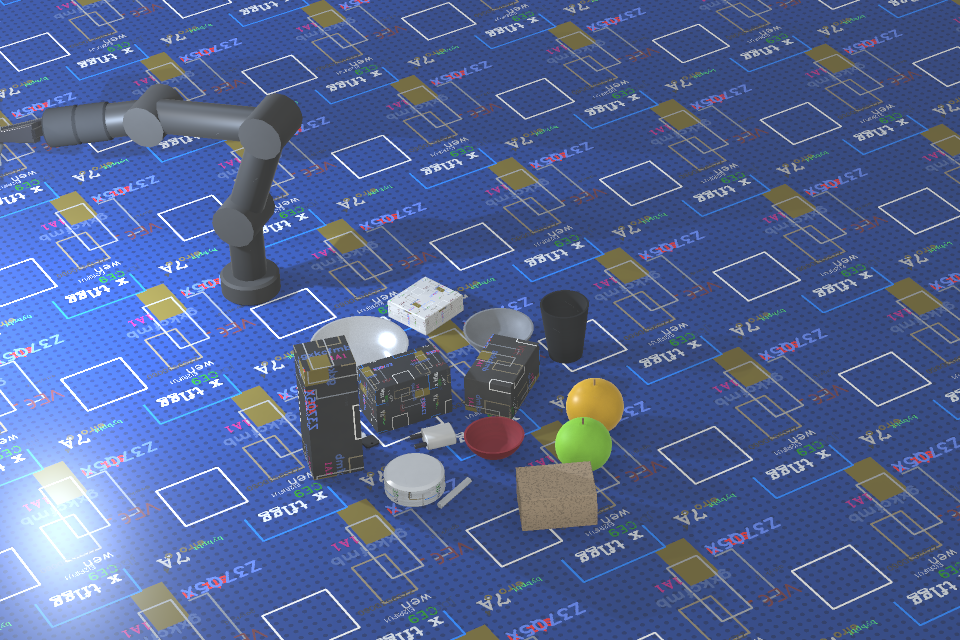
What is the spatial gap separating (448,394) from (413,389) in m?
0.060

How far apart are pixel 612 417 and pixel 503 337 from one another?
0.772 feet

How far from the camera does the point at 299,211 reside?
474.0 centimetres

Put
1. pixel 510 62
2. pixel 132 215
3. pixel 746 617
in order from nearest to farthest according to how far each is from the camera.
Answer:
pixel 746 617 < pixel 132 215 < pixel 510 62

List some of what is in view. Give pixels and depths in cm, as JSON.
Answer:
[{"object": "box", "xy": [502, 376], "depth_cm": 426.3}]

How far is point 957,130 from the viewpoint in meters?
4.862

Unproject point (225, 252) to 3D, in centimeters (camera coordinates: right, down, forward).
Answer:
(-39.9, -10.6, 465.3)

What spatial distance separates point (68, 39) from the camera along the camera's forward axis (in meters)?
5.216

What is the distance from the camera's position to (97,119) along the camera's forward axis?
452.8 centimetres

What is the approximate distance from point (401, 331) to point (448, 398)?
17.1 centimetres

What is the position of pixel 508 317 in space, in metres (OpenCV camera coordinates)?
(0.043, -0.004, 4.452)

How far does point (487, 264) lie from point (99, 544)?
84.2 cm

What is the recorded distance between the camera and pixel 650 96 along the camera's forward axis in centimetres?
498.5

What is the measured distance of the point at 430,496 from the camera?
4114mm

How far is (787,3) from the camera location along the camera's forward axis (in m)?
5.222

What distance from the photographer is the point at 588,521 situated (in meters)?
4.070

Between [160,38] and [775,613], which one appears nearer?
[775,613]

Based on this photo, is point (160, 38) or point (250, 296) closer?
point (250, 296)
